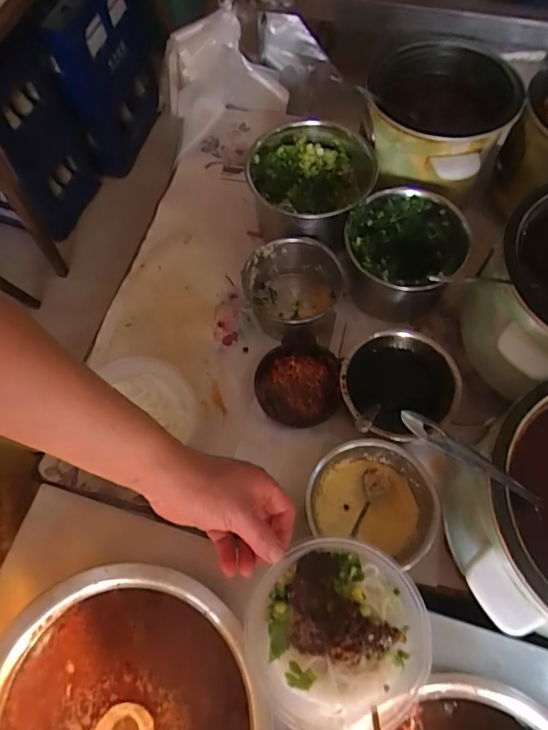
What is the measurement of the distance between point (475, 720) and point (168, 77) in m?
0.98

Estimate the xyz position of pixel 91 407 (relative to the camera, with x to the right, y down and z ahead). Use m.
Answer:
(-0.139, 0.032, 0.369)

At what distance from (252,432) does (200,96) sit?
1.859ft

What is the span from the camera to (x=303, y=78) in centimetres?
85.6

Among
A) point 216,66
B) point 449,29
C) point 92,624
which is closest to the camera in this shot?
point 92,624

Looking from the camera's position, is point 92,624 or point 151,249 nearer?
point 92,624

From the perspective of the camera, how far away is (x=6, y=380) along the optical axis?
1.111 feet

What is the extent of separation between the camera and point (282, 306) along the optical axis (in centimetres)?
69.3

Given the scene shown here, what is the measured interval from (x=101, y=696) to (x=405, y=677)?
27.4 centimetres

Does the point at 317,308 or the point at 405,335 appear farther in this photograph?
the point at 317,308

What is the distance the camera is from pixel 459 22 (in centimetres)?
65.3

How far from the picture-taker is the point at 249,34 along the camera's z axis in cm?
81.0

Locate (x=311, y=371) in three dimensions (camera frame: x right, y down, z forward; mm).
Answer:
(48, 8, 617)

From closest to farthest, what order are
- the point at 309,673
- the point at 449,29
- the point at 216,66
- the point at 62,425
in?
the point at 62,425, the point at 309,673, the point at 449,29, the point at 216,66

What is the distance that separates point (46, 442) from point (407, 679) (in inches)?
13.51

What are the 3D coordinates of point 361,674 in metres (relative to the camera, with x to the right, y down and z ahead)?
(0.072, 0.252, 0.401)

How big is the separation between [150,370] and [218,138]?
0.47 metres

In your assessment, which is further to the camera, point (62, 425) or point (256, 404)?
point (256, 404)

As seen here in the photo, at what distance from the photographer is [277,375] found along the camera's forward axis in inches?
24.45

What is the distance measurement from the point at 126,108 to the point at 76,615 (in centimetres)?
163.6

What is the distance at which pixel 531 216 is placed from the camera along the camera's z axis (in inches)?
20.44

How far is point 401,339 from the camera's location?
0.59 metres

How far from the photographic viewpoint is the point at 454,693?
16.87 inches
